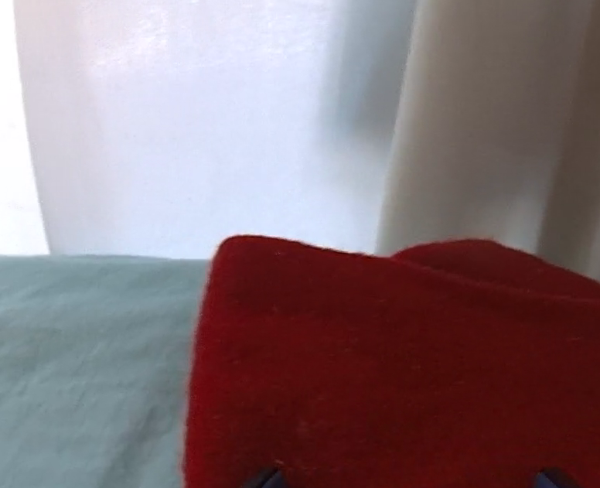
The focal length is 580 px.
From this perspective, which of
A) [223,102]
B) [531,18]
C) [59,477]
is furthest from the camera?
[223,102]

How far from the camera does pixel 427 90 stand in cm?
27.1

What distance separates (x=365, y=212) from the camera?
0.326 meters

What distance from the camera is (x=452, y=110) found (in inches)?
10.83

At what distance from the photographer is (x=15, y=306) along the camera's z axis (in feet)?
0.893

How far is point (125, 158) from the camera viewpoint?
1.075ft

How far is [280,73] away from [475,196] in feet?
0.397

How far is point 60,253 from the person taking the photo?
14.03 inches

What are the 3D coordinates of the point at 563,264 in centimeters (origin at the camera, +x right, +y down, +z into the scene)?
(15.7, 0.9, 32.7)

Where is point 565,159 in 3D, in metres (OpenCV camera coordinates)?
(0.142, -0.050, 0.295)

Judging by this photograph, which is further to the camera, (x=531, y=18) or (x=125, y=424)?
(x=531, y=18)

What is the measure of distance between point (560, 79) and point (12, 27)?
11.89 inches

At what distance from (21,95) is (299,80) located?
6.56 inches

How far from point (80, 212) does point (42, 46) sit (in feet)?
0.340

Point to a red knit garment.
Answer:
(480, 390)

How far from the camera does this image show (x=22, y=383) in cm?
22.5

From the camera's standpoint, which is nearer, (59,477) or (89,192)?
(59,477)

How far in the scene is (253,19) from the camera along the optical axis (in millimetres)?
287
